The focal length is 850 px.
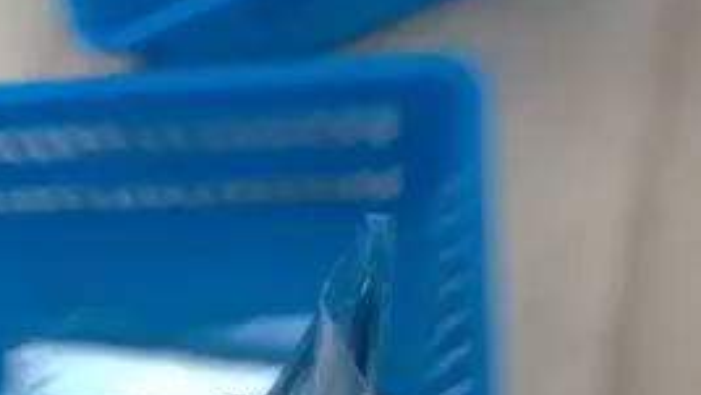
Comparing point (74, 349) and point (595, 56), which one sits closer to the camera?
point (74, 349)

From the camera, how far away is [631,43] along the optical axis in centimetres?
23.6

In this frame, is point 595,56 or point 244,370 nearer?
point 244,370

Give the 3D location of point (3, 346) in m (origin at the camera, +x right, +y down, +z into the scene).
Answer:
(-0.092, 0.039, 0.211)

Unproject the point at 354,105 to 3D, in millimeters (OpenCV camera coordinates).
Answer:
(0, -18, 180)

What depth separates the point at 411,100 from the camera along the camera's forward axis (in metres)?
0.179

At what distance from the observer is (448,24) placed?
24.1cm

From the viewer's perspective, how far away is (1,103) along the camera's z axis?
0.179 m

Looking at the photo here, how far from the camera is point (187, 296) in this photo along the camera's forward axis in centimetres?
21.3

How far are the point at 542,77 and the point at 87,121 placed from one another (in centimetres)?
11.9

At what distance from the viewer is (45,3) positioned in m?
0.256

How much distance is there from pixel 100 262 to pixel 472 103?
10.6cm

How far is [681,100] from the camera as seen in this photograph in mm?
229

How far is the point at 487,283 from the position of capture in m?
0.161

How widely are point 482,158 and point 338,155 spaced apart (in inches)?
1.53

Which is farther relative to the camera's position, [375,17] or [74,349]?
[375,17]

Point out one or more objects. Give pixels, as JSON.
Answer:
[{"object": "clear-wrapped toothbrush", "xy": [328, 346]}]

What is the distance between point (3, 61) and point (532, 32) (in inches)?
5.98
